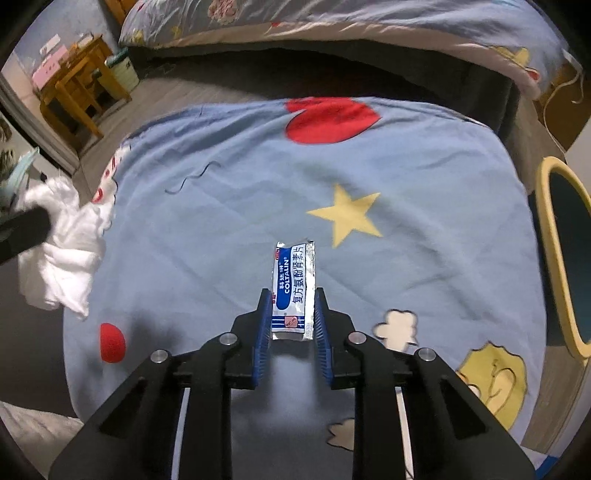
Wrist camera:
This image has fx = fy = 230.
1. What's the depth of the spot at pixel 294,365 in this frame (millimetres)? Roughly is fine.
The camera is separated from the spot at pixel 294,365 by 130 millimeters.
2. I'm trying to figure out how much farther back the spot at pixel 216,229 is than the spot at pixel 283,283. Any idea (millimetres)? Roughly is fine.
The offset in depth of the spot at pixel 216,229 relative to the spot at pixel 283,283 is 50 millimeters.
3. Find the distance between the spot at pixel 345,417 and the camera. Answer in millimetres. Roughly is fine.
The spot at pixel 345,417 is at a depth of 112 millimeters.
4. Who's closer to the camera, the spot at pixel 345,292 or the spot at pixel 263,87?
Comparing the spot at pixel 345,292 and the spot at pixel 263,87, the smaller distance from the camera belongs to the spot at pixel 345,292.
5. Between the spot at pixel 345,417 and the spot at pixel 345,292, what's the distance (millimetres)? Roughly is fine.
The real-world distance between the spot at pixel 345,417 and the spot at pixel 345,292 is approximately 86 millimeters.
